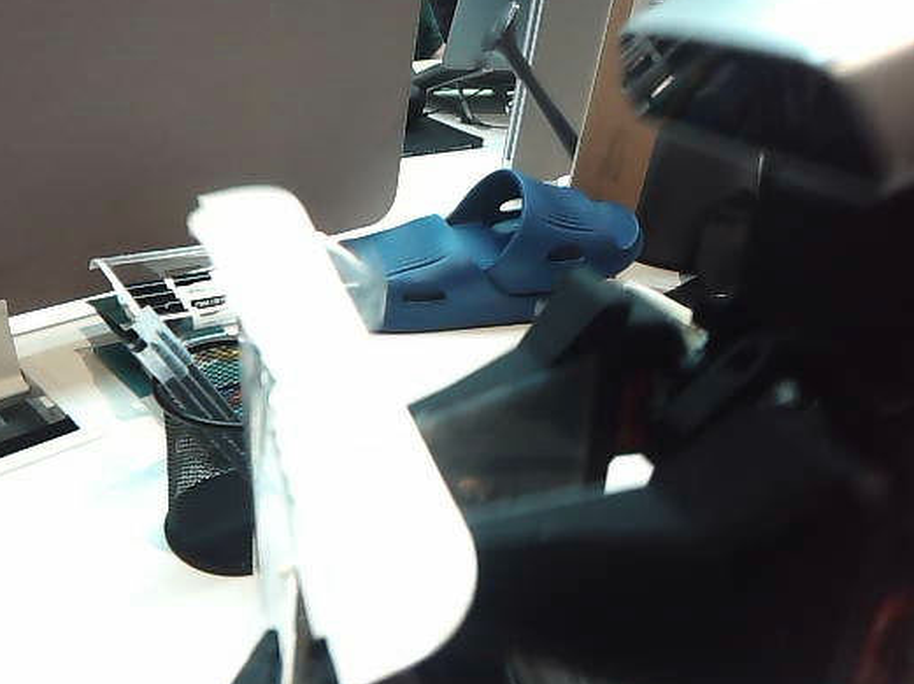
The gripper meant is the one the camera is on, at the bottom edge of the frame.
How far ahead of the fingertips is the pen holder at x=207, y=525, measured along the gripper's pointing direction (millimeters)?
about 275 millimeters

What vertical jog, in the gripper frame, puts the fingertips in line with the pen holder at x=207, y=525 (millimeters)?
227 millimeters down

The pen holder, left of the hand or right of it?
left

